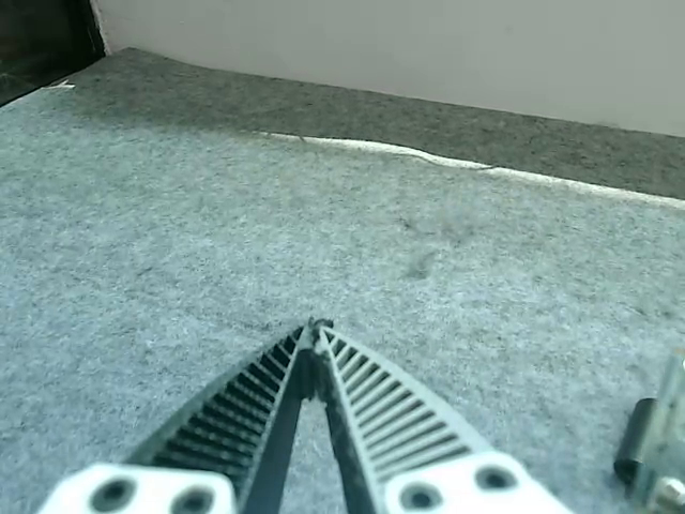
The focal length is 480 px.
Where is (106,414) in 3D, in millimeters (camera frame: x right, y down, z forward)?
(-109, 73, 223)

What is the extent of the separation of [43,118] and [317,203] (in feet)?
0.939

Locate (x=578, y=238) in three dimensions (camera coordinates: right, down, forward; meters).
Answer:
(0.149, -0.011, 0.306)

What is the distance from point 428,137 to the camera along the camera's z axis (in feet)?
1.315

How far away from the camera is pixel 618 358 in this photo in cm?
23.9

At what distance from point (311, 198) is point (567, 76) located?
0.243 metres

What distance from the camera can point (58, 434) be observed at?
8.53 inches

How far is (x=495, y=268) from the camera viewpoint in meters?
0.287

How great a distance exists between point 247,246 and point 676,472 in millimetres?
245

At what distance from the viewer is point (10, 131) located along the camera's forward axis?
42.1 cm

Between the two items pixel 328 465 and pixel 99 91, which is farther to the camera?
pixel 99 91

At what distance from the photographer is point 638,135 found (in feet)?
1.306

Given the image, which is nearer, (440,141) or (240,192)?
(240,192)

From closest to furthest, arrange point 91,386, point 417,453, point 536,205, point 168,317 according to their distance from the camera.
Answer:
1. point 417,453
2. point 91,386
3. point 168,317
4. point 536,205

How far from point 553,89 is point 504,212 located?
158 mm

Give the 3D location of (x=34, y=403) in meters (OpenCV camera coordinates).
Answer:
(-0.146, 0.069, 0.228)

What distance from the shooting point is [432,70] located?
17.28 inches

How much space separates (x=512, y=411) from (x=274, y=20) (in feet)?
1.337

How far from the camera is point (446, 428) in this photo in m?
0.089

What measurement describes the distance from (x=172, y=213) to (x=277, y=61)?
0.771 feet

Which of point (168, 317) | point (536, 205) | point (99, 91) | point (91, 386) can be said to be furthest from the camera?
point (99, 91)

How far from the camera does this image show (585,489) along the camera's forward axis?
19.4cm

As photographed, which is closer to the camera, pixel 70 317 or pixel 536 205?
pixel 70 317
